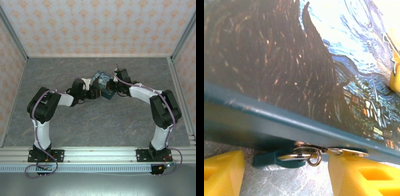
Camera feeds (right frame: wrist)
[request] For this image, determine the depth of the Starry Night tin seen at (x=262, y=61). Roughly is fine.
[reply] It's 4 cm away.
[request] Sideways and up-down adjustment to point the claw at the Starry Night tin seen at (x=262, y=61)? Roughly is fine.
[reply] Move the gripper 1 cm left and 6 cm up.
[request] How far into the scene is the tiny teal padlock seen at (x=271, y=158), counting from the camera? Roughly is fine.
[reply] Close to 9 cm.
